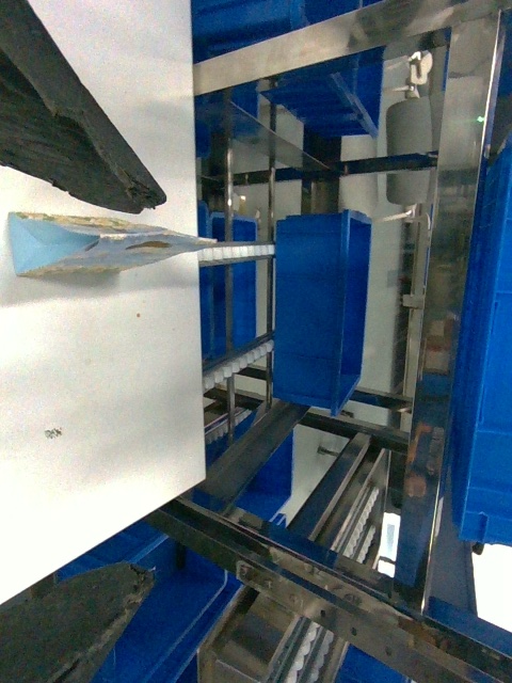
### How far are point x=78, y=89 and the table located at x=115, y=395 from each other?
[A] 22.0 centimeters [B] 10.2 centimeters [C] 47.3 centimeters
[C] 47.3 centimeters

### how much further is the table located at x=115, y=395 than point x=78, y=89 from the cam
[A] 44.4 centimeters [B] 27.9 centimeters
[A] 44.4 centimeters

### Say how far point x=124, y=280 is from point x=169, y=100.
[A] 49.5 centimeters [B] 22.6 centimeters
[B] 22.6 centimeters

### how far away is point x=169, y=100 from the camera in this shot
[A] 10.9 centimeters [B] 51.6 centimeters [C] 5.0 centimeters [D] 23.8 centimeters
[B] 51.6 centimeters

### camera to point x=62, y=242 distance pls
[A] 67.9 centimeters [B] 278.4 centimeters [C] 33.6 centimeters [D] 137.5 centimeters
[C] 33.6 centimeters

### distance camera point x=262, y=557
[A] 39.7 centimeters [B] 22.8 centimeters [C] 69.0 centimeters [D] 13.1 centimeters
[C] 69.0 centimeters

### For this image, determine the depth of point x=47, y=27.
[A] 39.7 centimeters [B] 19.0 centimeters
[A] 39.7 centimeters

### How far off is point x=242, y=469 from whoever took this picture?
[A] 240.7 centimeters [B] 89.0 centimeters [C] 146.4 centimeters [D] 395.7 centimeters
[B] 89.0 centimeters

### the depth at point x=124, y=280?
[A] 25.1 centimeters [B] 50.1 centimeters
[B] 50.1 centimeters

